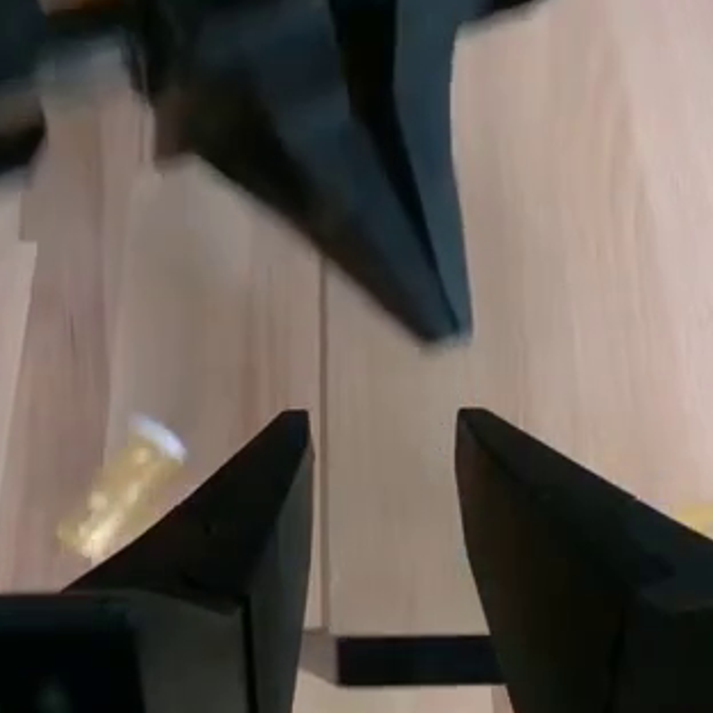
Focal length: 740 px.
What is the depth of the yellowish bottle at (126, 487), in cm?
31.9
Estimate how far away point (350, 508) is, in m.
0.206
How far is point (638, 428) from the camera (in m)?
0.229
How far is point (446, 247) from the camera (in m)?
0.162
